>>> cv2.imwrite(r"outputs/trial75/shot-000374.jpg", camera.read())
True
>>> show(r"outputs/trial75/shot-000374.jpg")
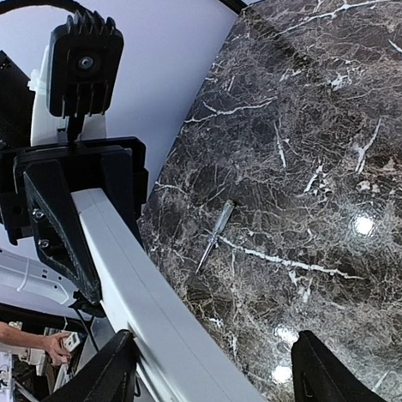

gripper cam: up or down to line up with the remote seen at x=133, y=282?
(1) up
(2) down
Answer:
(1)
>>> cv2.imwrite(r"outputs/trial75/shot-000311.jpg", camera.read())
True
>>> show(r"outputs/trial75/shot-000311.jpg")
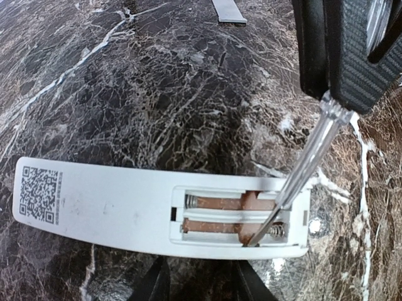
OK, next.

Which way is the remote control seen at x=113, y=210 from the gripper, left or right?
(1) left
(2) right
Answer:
(1)
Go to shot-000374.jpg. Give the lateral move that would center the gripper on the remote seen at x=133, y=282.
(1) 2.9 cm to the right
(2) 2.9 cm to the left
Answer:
(2)
